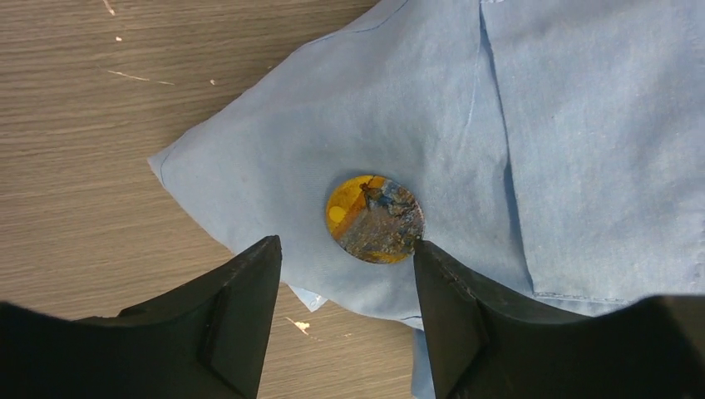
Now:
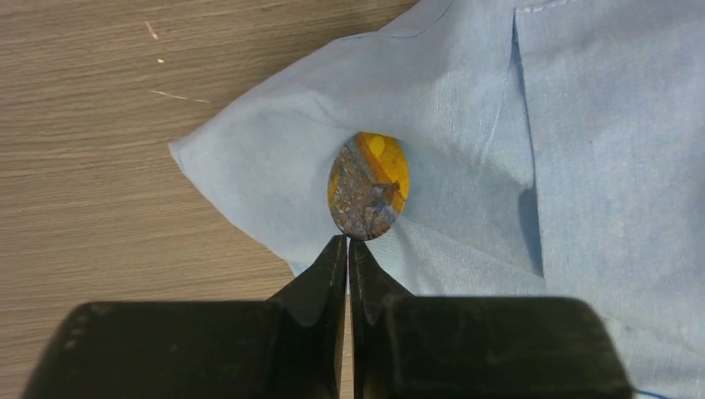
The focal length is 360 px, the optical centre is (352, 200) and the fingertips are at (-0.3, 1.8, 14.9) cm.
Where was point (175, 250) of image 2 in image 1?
[134, 243]
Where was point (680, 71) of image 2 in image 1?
[619, 53]
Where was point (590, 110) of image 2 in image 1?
[551, 89]
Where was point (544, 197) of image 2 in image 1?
[517, 166]
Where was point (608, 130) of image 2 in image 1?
[566, 106]
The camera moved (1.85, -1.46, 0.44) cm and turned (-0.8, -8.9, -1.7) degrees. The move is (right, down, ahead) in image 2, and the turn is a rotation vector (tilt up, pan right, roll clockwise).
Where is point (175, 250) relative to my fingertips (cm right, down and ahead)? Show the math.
Same point in image 1: (134, 243)
Lens distortion: small
Corrected for the turn = (134, 243) rotated by (0.8, 8.9, 1.7) degrees = (204, 230)
Parallax in x = 204 − 175 = 29 px
Pixels from centre = 204 − 352 = -148 px
Depth = (focal length × move right − pixels from centre × move ahead) / parallax = (360 × 1.85 − (-148) × 0.44) / 29 = (666 − (-65.12)) / 29 = 731.12 / 29 = 25.2 cm
Right of the camera = (x − centre x) × depth / focal length = (175 − 352) × 25.2 / 360 = -12.4 cm
Down from the camera = (y − centre y) × depth / focal length = (250 − 200) × 25.2 / 360 = 3.5 cm
From the fingertips = (right, down, depth) − fingertips = (-12.4, 3.5, 25.2) − (-0.3, 1.8, 14.9) = (-12.1, 1.7, 10.3) cm
Between the fingers? no
